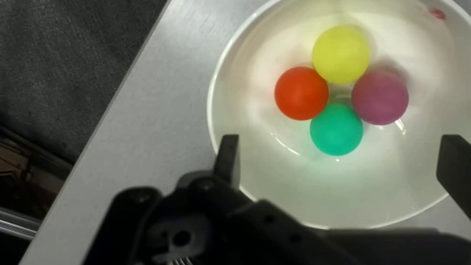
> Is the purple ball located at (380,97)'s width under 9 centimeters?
Yes
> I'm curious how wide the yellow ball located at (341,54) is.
Approx. 3.9 centimeters
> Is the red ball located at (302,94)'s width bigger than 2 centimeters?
Yes
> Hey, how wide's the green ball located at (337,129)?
Approx. 3.8 centimeters
